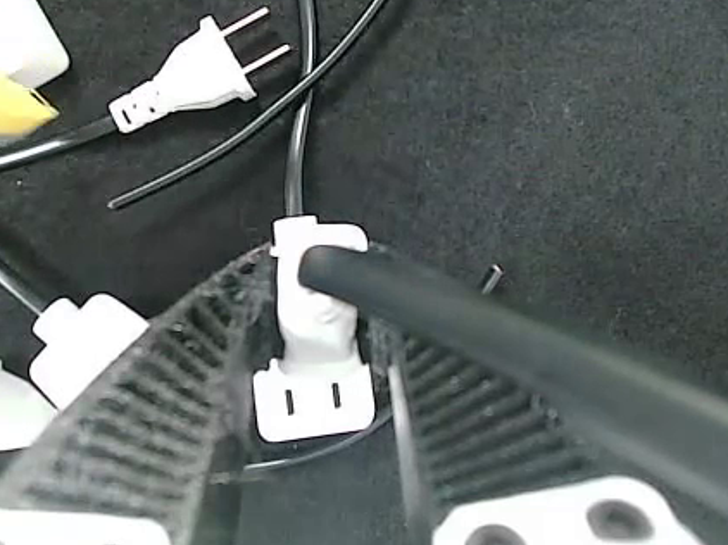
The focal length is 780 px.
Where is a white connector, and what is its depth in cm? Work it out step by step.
Location: (83, 337)
Edges: (33, 379), (116, 300)
Size in the image = √((116 − 33)² + (379 − 300)²) = 115 px
True size ≈ 2.9 cm
Depth = focal length × true size / size in the image = 780 × 2.9 / 115 = 19.7 cm
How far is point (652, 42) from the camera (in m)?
0.231
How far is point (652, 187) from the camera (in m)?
0.224
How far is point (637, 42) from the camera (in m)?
0.231
